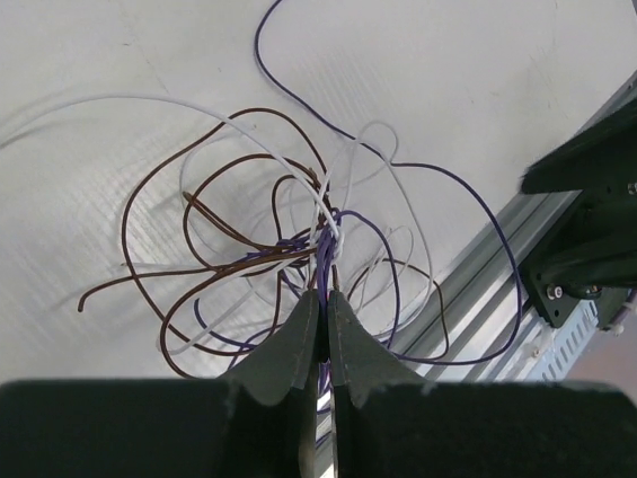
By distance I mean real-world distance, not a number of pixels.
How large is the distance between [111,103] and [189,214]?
6.8 centimetres

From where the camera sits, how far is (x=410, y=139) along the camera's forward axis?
0.32 meters

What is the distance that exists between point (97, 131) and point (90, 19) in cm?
5.6

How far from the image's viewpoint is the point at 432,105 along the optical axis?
0.33 meters

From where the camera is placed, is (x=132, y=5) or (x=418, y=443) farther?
(x=132, y=5)

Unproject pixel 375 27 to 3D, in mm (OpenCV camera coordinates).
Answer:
(39, -148, 309)

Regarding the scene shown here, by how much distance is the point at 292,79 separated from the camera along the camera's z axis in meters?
0.28

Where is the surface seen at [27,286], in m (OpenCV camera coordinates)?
(-0.137, 0.023, 0.203)

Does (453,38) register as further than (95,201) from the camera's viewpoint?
Yes

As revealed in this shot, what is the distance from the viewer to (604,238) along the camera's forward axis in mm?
379

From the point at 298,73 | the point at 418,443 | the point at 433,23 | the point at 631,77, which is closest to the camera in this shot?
the point at 418,443

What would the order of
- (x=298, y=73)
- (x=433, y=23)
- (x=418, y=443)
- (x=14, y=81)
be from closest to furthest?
(x=418, y=443) < (x=14, y=81) < (x=298, y=73) < (x=433, y=23)

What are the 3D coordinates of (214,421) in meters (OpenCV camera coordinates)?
(-0.008, 0.014, 0.033)

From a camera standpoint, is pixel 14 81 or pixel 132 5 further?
pixel 132 5

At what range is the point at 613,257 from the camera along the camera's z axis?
0.37 metres

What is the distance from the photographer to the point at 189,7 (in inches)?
9.70

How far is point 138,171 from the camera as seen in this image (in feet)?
0.75

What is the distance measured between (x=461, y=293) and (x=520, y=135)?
0.503 ft

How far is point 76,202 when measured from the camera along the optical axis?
21.4cm

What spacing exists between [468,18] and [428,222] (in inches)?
6.83

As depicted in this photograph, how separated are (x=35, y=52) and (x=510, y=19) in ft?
1.18

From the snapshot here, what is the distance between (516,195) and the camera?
37.7cm

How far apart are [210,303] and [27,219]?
0.10m
